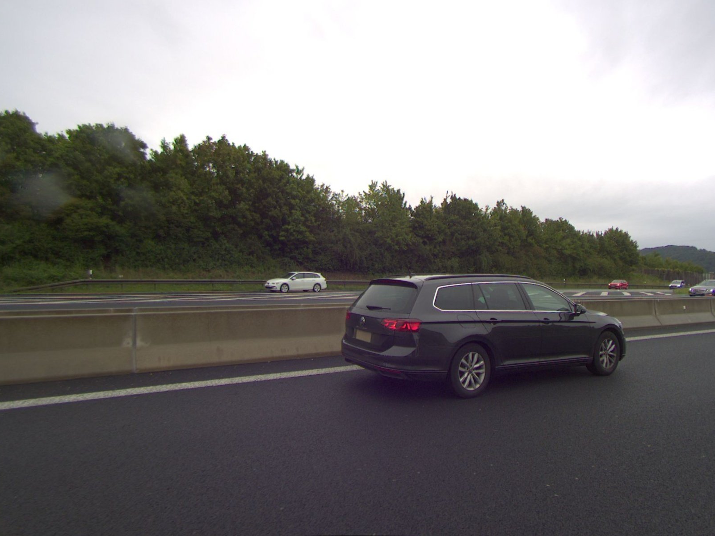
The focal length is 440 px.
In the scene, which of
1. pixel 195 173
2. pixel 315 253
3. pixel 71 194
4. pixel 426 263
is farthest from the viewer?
pixel 426 263

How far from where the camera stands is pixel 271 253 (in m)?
42.1

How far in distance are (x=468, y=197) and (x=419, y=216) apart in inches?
432

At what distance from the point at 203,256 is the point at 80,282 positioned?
941 cm

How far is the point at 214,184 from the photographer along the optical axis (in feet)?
150

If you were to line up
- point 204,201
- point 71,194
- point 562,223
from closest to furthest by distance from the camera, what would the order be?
point 71,194, point 204,201, point 562,223

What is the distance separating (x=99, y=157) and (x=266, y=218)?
1492 centimetres

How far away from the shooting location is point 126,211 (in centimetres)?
3559

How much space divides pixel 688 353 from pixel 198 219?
34864 mm

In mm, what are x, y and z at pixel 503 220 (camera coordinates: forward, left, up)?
(64837, -21476, 6684)

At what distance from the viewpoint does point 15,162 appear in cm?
3004

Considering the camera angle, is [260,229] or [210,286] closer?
[210,286]

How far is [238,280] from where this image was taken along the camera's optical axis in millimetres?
36578

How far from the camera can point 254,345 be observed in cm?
706

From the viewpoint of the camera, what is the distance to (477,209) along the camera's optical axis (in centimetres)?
6116

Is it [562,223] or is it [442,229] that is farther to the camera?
[562,223]

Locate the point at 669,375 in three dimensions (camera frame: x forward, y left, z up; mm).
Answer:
(6506, -4608, -1531)

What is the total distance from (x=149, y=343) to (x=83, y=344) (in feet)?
2.67

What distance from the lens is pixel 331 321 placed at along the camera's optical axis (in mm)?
4899

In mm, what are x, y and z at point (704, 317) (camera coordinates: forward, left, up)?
(14671, -11572, -1592)

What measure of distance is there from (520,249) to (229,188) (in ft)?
143

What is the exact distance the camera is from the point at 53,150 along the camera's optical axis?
32392mm

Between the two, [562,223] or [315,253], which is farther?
[562,223]
